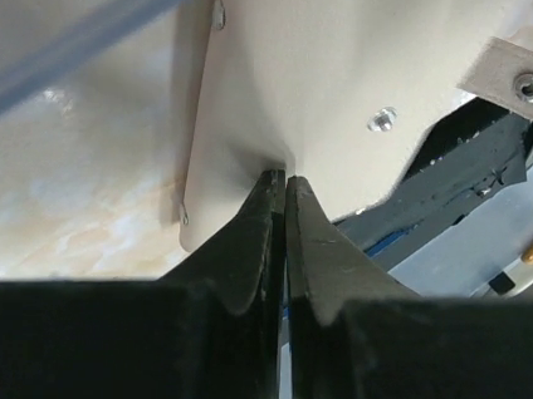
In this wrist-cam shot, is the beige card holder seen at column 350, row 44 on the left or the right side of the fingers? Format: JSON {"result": "right"}
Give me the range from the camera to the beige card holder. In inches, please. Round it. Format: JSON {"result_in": 5}
